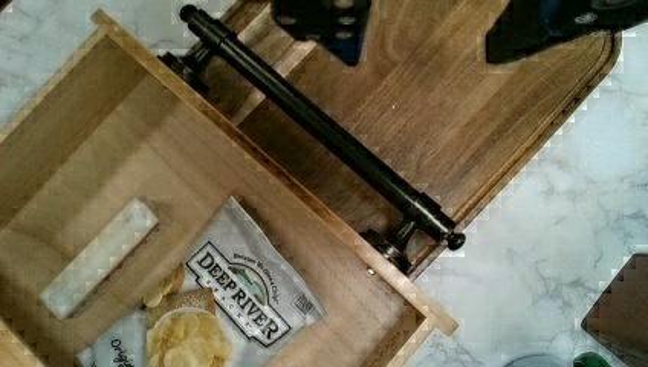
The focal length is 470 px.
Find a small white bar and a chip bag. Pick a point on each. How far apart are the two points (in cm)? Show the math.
Small white bar: at (100, 256), depth ≈ 40.3 cm
Chip bag: at (222, 306), depth ≈ 38.8 cm
Gap in the image plane ≈ 11.4 cm
Depth gap = 40.3 − 38.8 = 1.5 cm
Total distance = √(gap in the image plane² + depth gap²) = √(11.4² + 1.5²) = 11.5 cm
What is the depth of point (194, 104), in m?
0.36
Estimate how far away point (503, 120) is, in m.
0.45
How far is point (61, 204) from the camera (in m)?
0.45
